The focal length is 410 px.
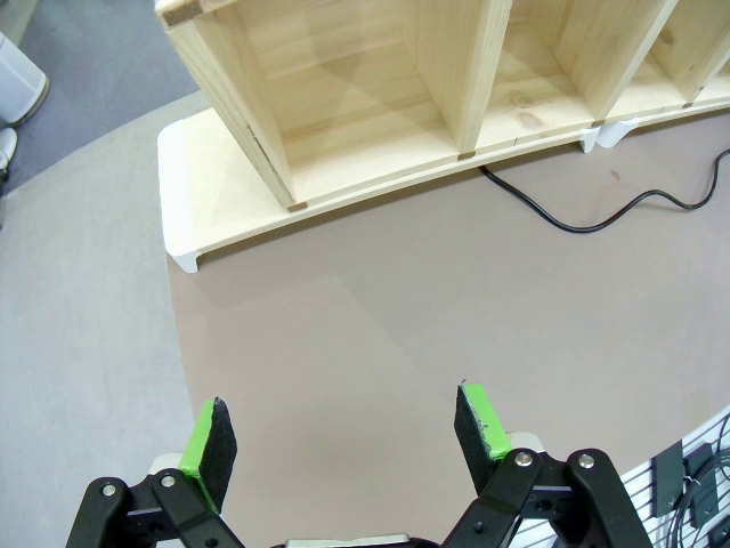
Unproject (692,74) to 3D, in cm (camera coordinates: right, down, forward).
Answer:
(44.9, -28.0, 38.3)

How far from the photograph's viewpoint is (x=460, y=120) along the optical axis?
0.376m

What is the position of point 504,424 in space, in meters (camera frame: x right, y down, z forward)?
(0.153, 0.158, 0.417)

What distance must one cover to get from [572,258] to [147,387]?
29.23 inches

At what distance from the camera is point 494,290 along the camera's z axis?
0.453 meters

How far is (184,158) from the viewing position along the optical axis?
47.2 centimetres

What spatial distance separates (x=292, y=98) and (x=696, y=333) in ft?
1.947

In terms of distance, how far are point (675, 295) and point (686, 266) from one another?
0.153 ft

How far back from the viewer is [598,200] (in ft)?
1.530

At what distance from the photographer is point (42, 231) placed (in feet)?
2.689

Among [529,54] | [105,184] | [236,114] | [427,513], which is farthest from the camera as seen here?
[105,184]

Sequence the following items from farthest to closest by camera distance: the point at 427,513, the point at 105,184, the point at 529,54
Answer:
1. the point at 105,184
2. the point at 529,54
3. the point at 427,513

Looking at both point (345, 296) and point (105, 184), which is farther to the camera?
point (105, 184)

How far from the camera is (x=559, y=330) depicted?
17.11 inches

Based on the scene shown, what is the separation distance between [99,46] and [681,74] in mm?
1653

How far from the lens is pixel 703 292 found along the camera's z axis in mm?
423

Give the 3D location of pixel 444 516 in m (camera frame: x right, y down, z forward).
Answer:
(0.088, 0.260, 0.399)

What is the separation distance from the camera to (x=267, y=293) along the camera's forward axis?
0.476 metres

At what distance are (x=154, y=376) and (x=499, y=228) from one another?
2.151 feet

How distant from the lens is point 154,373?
708 mm

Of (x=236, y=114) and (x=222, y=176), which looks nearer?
(x=236, y=114)

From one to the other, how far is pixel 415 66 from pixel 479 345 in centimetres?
33.7
